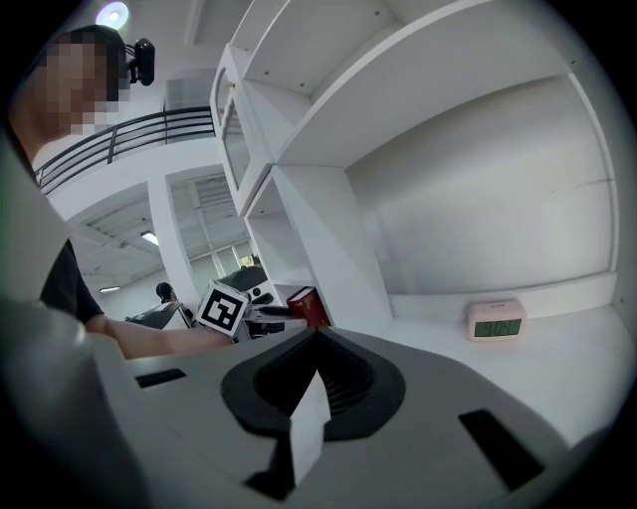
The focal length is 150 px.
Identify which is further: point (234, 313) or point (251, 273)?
point (251, 273)

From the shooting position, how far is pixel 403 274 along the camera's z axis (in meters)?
0.447

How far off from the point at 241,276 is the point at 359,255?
0.774 m

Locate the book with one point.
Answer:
(306, 303)

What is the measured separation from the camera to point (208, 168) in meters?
1.424

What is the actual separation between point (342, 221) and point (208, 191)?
2.634m

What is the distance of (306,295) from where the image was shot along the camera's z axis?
29.8cm

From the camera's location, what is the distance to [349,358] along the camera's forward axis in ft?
0.234

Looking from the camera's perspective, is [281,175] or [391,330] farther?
[391,330]

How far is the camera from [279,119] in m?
0.289

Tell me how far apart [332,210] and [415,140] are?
28.5cm

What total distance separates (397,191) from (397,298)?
0.329 meters

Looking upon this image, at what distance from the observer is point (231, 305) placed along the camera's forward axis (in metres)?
0.206

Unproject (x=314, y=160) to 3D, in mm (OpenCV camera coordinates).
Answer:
(-10, -207, 306)

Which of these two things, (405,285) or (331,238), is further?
(405,285)

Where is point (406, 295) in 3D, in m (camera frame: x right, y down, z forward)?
(0.275, 0.135, 0.423)

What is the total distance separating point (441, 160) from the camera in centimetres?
26.6

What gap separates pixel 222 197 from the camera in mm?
2450
